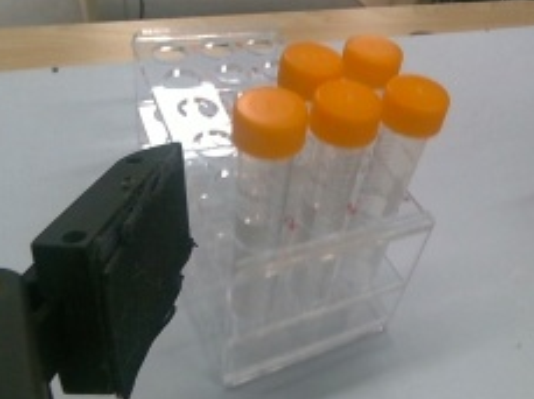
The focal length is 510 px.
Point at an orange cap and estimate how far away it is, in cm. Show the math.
Position in the image: (269, 108)
Edges: (234, 122), (306, 122)
Size in pixels = 306 − 234 = 72 px
Physical size ≈ 1.9 cm
Depth = focal length × physical size / size in pixels = 510 × 1.9 / 72 = 13.5 cm
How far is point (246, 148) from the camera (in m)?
0.138
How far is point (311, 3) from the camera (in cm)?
213.2
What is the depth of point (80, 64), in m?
0.386
